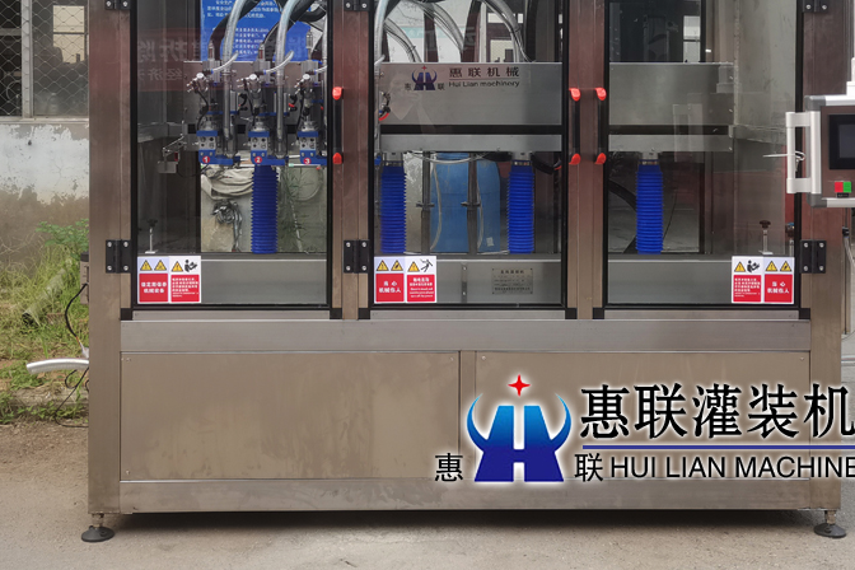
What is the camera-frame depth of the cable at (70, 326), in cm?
215.0
